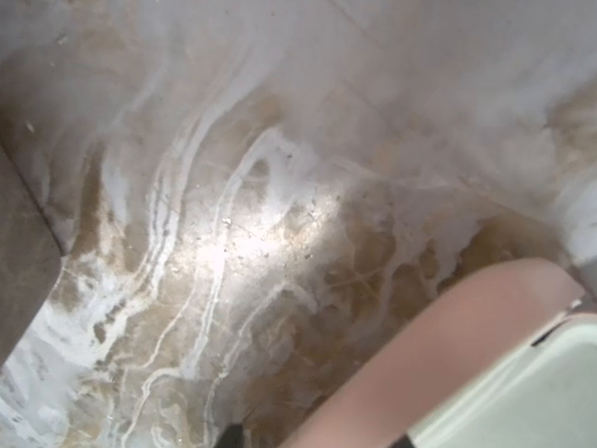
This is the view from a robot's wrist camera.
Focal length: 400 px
The range from the camera to the surface at (584, 96) is 99 millimetres.
Subtracting the depth of the surface at (86, 92) from that of the surface at (114, 445) gives 75 millimetres.
In the comparison between the surface at (139, 145) and the surface at (299, 388), the closer to the camera is the surface at (139, 145).
The distance from the camera to the surface at (233, 148) is 117 millimetres.
The surface at (552, 146) is at a depth of 106 millimetres.
Straight-line distance, the surface at (552, 146) to the surface at (233, 148): 87 millimetres.
In the real scene, the surface at (139, 145) and the surface at (114, 445) are separated by 140 millimetres, point to point.
